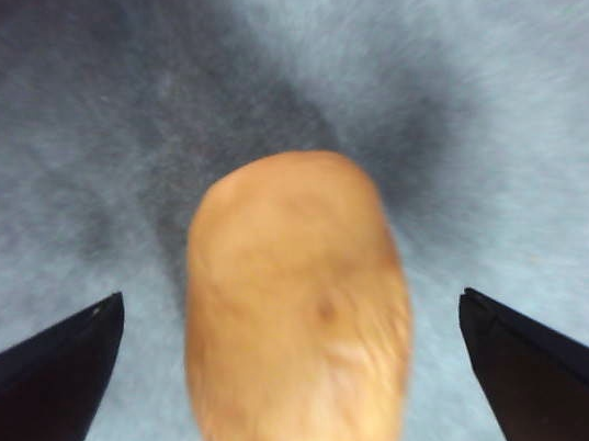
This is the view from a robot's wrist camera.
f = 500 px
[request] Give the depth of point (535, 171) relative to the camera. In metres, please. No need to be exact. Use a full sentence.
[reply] From the viewpoint of this photo, point (535, 171) is 0.16 metres away.
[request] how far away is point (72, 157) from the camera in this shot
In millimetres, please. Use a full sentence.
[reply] The distance between the lens and point (72, 157) is 150 millimetres.
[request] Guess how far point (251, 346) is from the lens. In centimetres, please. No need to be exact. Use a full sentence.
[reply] Point (251, 346) has a depth from the camera of 11 centimetres.
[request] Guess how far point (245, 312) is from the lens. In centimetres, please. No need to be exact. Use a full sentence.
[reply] The distance from the camera to point (245, 312) is 11 centimetres.
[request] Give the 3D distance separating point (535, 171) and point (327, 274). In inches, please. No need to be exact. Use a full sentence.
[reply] As the crow flies, point (535, 171) to point (327, 274) is 4 inches.
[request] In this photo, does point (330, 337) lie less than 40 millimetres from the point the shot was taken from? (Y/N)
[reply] N
